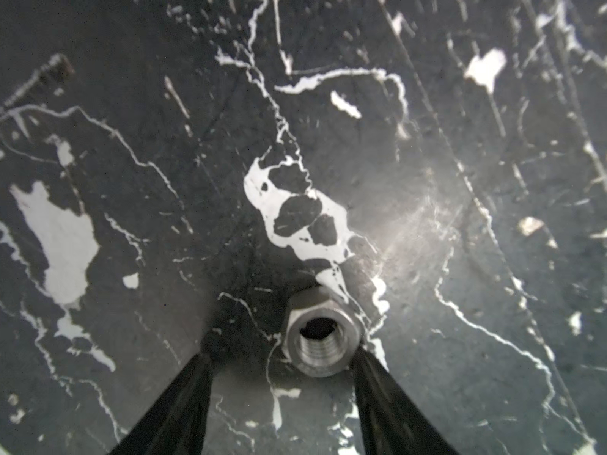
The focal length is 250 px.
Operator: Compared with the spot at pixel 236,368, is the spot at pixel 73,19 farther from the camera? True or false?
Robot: false
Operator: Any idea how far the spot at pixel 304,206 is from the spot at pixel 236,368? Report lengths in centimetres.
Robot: 6.2cm
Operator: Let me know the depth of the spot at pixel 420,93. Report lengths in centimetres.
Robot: 7.8cm
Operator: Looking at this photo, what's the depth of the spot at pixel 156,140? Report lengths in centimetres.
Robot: 7.4cm
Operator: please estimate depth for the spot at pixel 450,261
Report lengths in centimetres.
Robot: 9.2cm
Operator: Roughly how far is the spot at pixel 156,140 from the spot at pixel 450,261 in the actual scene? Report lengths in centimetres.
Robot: 10.3cm
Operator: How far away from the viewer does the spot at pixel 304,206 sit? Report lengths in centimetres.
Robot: 8.3cm
